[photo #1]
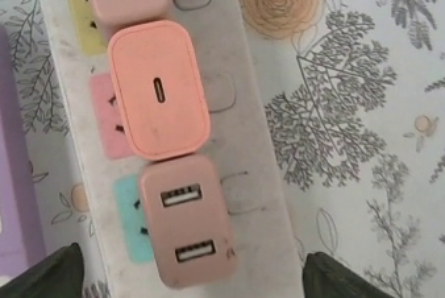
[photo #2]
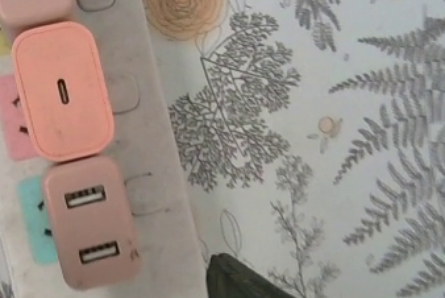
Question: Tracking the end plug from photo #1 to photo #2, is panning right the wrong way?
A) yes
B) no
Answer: A

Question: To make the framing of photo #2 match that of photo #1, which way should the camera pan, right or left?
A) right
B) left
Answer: B

